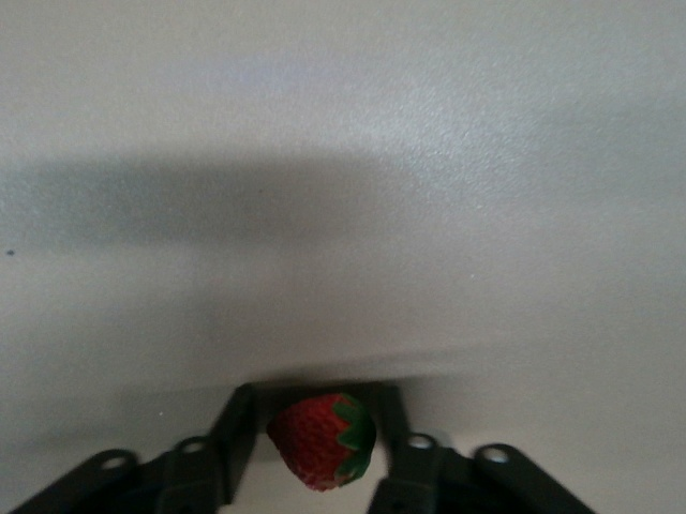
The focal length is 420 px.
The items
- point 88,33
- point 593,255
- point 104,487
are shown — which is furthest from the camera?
point 593,255

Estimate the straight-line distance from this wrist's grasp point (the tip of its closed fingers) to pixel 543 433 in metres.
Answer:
0.09

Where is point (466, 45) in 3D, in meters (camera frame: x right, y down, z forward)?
(0.040, -0.070, 0.135)

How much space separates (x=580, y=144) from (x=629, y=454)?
0.421ft

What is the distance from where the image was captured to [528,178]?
0.14 m

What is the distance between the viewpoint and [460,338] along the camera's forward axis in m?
0.15

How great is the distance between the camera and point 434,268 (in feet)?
0.49

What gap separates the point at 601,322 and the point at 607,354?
0.01 meters

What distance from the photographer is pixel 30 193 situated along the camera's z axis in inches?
5.40

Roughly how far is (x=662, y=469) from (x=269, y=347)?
17.0 cm

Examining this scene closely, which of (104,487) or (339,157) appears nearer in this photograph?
(104,487)

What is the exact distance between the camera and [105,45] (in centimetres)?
13.0

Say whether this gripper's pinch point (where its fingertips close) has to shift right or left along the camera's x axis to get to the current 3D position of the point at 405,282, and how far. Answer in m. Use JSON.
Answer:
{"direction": "right", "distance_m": 0.032}

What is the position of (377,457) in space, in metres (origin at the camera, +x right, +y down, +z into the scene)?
(0.013, 0.079, 0.163)

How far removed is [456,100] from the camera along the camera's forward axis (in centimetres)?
13.8

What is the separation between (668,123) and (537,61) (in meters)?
0.05

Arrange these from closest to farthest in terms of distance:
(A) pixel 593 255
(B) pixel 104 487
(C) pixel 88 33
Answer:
(B) pixel 104 487, (C) pixel 88 33, (A) pixel 593 255

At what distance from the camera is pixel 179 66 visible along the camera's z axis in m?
0.13

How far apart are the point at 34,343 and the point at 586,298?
0.20 m

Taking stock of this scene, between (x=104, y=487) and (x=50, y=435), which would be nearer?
(x=104, y=487)

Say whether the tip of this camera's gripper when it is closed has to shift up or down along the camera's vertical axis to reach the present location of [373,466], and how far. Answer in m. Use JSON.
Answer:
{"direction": "down", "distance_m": 0.023}

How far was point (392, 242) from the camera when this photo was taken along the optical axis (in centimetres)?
14.7

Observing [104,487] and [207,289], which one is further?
[207,289]

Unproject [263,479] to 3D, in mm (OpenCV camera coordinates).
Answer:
(-33, 87, 163)

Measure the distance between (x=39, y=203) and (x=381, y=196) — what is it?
11.5cm

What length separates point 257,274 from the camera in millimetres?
146

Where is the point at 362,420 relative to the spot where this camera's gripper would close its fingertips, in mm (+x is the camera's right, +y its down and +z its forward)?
(17, -4, -22)
